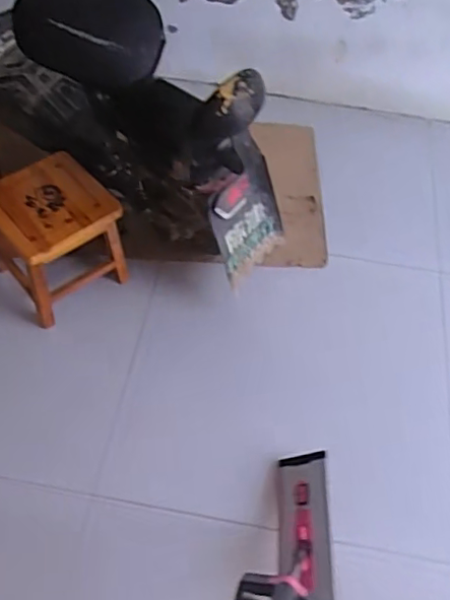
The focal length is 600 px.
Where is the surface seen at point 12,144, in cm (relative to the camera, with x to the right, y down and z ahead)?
(-59.4, -43.6, 166.0)

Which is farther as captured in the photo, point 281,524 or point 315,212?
point 315,212

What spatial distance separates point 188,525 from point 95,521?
19.2 cm

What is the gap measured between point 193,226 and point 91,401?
0.642m

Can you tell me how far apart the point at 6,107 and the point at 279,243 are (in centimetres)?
83.8

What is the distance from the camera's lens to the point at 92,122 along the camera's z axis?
1.533 m

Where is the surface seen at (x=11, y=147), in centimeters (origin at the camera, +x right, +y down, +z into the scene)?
(-60.1, -43.0, 167.3)

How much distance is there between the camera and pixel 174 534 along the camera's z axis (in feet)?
4.150

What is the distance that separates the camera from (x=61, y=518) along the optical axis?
1.269 meters

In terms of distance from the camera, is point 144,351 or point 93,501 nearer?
point 93,501

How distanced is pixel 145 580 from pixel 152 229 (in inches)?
32.48

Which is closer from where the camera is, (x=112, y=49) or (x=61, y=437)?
(x=112, y=49)

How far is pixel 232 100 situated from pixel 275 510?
2.815ft

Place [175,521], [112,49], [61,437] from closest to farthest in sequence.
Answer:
[112,49], [175,521], [61,437]

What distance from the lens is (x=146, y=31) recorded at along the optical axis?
116.9 cm

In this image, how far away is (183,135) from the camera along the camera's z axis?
1216 millimetres

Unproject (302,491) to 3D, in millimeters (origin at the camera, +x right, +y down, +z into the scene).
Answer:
(164, 407, 1308)

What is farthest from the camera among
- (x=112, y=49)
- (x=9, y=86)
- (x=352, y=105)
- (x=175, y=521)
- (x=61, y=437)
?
(x=352, y=105)

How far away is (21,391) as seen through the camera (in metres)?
1.805

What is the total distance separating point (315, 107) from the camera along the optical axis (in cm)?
210.2

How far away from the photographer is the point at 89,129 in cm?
154.6

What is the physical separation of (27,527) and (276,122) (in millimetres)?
1468

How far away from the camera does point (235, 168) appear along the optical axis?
1233 mm
